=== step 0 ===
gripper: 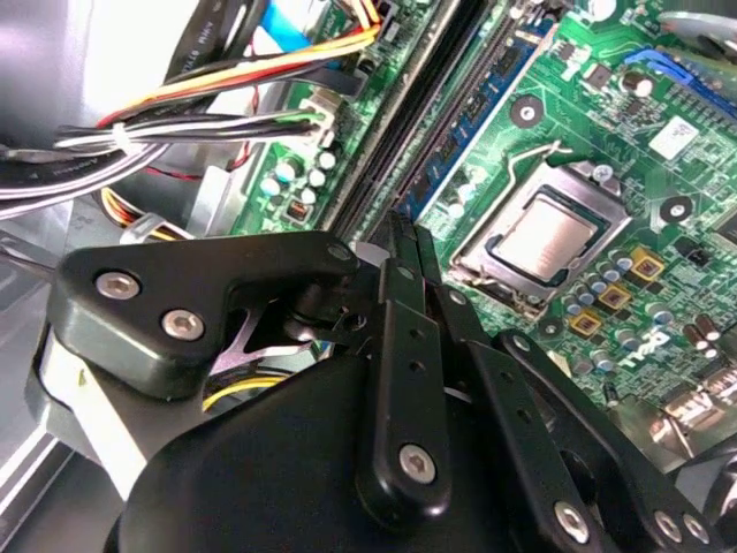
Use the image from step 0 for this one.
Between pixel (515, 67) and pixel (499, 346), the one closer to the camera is pixel (499, 346).
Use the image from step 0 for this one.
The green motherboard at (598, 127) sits 16.9 cm from the camera.
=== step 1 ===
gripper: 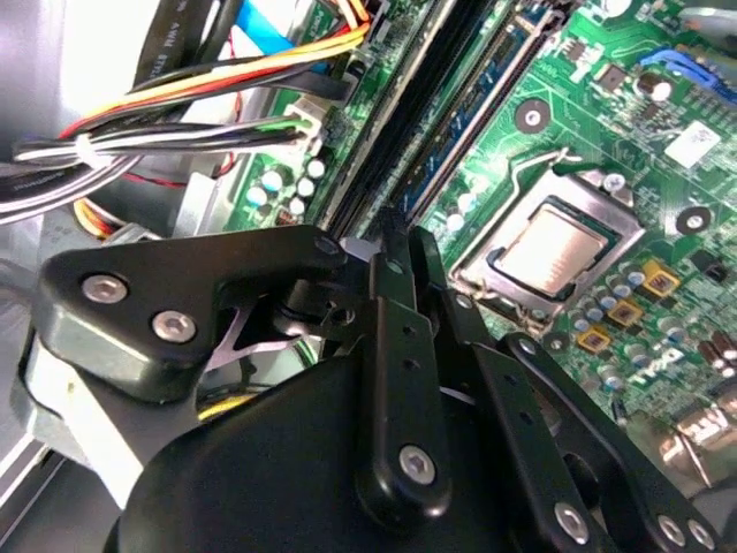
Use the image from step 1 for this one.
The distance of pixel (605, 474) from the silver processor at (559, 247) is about 9.9 cm.
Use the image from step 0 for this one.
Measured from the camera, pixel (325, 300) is 11.5 cm away.
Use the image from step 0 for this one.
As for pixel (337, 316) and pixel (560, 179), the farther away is pixel (560, 179).
